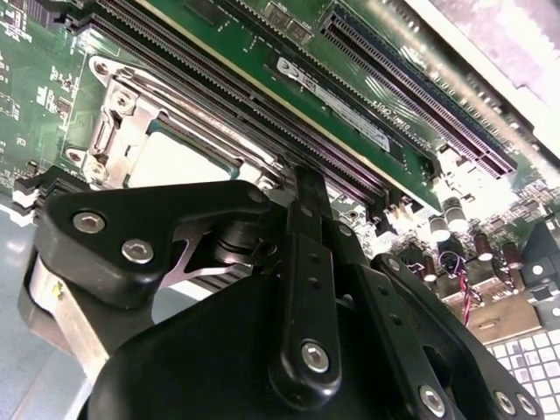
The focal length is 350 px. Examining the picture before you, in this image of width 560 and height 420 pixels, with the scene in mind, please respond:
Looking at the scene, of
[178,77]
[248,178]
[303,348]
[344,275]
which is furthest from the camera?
[248,178]

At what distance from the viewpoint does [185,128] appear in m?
0.144

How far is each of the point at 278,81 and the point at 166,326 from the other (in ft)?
0.238

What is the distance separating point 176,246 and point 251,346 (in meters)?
0.041

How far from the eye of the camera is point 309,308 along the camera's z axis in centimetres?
7.3

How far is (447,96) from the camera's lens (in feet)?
0.406

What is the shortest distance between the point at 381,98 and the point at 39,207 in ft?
0.593

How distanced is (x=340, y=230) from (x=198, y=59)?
78 mm

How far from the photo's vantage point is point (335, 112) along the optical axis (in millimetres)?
110

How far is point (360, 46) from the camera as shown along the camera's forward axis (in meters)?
0.105

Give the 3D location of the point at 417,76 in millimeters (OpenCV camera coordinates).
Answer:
(45, -42, 111)

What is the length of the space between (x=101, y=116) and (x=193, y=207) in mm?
82

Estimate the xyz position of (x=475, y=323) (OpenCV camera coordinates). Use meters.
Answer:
(0.102, 0.059, 0.177)

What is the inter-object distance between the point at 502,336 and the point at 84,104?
0.715 feet

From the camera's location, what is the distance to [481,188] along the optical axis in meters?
0.148

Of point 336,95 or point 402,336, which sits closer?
point 402,336

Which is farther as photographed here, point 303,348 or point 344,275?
point 344,275

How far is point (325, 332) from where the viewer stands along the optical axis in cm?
6.8

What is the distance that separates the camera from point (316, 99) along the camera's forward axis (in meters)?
0.110

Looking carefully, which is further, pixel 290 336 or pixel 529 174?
pixel 529 174

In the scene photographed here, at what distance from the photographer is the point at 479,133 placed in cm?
12.1

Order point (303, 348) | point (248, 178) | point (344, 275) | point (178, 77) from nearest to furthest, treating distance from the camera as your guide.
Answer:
point (303, 348), point (344, 275), point (178, 77), point (248, 178)

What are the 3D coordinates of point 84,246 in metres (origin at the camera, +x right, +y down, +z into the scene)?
(-0.038, 0.007, 0.067)
